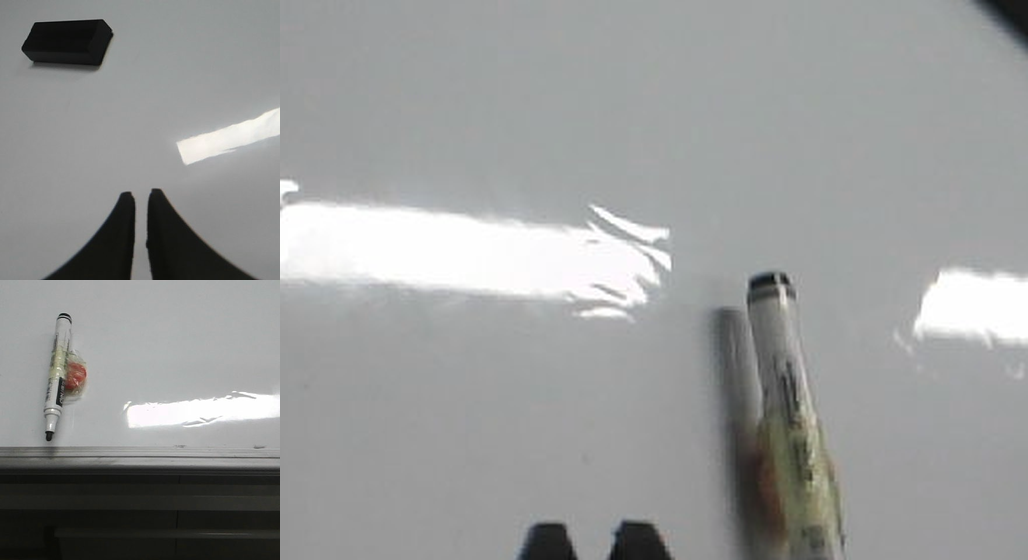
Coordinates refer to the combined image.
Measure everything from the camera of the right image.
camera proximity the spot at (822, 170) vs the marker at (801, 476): marker at (801, 476)
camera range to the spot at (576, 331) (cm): 28.8
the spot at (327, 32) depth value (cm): 27.5
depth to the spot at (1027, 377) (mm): 394
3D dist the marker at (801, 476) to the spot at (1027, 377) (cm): 14.0
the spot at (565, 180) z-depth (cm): 30.5
